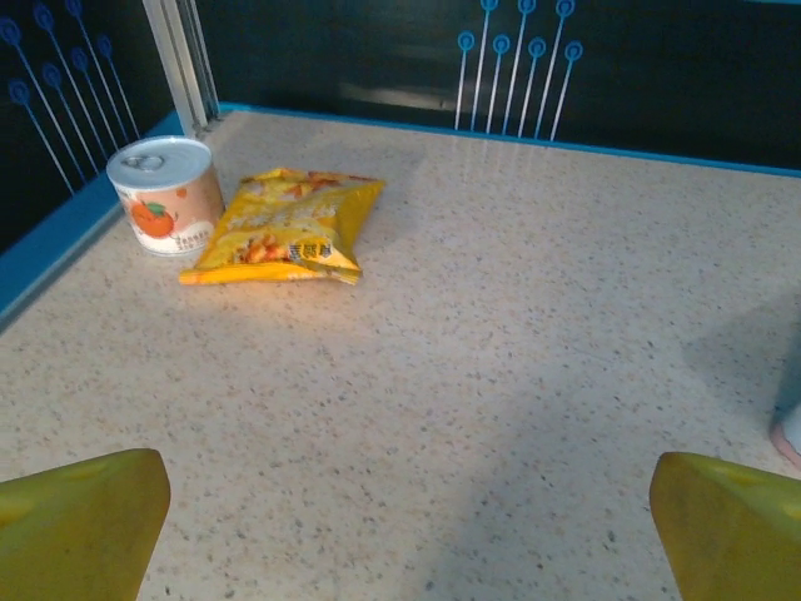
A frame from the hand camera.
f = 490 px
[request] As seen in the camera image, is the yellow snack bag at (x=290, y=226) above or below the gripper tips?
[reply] Above
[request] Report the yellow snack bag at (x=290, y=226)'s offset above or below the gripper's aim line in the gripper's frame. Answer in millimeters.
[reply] 40 millimeters down
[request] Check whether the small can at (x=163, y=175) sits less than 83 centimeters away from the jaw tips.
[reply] Yep
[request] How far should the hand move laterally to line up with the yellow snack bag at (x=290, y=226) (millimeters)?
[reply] 86 millimeters left
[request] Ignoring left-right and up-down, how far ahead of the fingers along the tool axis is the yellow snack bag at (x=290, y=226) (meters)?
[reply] 0.271 meters
